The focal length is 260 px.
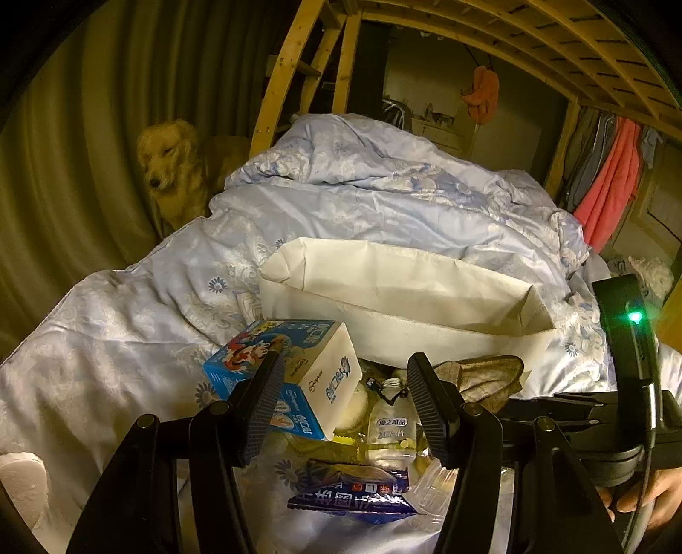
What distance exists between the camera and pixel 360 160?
1.845ft

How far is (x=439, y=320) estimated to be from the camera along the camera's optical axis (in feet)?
1.168

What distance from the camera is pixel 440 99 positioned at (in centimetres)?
196.8

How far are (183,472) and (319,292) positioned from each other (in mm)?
292

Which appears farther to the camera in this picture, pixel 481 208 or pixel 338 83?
pixel 338 83

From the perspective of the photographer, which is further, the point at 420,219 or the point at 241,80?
the point at 241,80

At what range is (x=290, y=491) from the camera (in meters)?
0.137

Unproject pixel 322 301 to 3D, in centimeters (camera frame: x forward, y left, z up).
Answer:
(23.6, 2.1, -1.0)

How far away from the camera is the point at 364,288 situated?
15.28 inches

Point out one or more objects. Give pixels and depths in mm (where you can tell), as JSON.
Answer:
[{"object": "blue snack packet", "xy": [354, 494], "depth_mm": 118}, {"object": "blue-and-white carton", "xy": [299, 375]}, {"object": "small clear bottle", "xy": [392, 431]}, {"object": "open fabric bin", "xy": [405, 337], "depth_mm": 223}]

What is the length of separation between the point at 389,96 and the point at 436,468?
2884 mm

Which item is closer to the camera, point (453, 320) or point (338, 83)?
point (453, 320)

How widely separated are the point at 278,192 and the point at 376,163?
24.1 cm

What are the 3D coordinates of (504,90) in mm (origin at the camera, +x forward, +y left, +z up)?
(1705, -1613, 2022)

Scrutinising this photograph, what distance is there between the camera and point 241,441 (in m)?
0.065

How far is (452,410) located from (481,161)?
295.4cm

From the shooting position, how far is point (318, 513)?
0.128m

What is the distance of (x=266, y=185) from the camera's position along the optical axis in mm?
549
